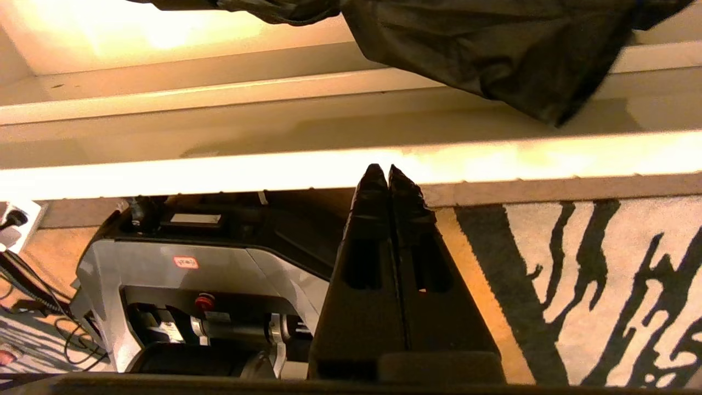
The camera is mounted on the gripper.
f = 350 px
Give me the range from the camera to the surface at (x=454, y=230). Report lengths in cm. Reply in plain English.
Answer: From the lens, the surface at (x=454, y=230) is about 69.0 centimeters away.
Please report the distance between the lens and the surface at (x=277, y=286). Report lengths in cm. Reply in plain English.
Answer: The distance from the camera to the surface at (x=277, y=286) is 47.1 centimeters.
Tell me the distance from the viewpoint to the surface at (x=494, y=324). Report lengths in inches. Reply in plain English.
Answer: Measured from the camera, the surface at (x=494, y=324) is 33.4 inches away.
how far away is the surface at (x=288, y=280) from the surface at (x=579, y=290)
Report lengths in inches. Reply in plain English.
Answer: Taking depth into account, the surface at (x=579, y=290) and the surface at (x=288, y=280) are 25.1 inches apart.
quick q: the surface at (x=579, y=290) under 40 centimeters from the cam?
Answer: No
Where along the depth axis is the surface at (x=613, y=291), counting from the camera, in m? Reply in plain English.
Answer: Seen from the camera, the surface at (x=613, y=291) lies at a depth of 0.731 meters.
